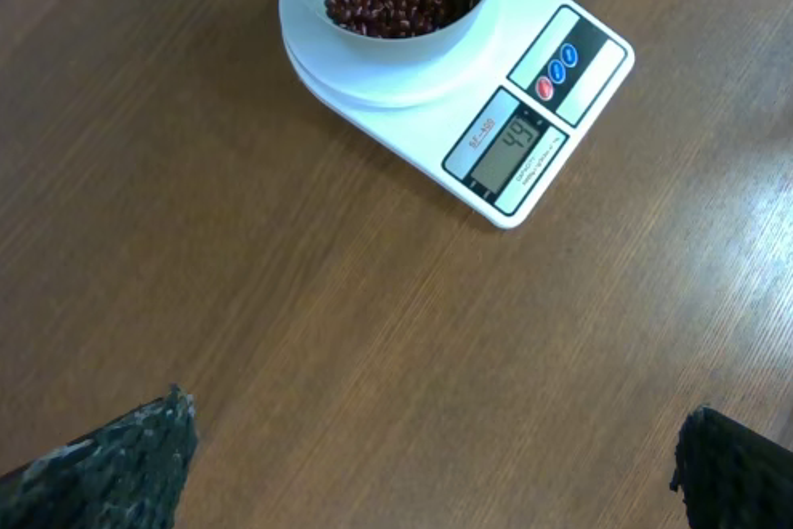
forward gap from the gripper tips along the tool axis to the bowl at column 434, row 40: 23.7 cm
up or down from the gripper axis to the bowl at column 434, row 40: up
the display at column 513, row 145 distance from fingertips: 25.9 cm
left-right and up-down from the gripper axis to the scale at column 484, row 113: right: 2.5 cm; up: 0.3 cm
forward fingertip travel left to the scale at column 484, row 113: 26.4 cm
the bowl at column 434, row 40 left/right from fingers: left: 0.5 cm
